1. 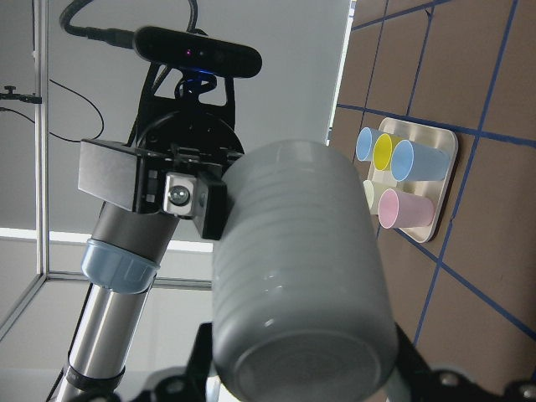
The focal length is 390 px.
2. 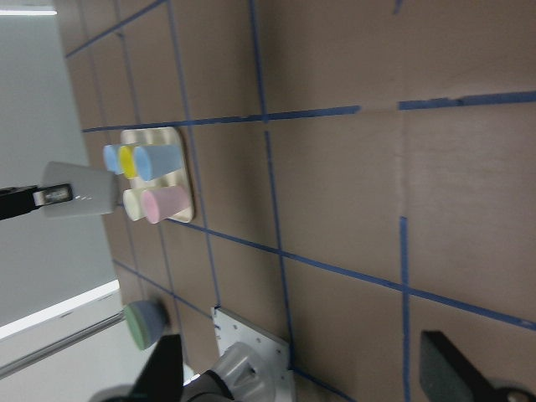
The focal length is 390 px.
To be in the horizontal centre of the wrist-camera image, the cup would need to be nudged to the right.
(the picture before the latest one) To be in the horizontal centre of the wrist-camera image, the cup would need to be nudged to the left.
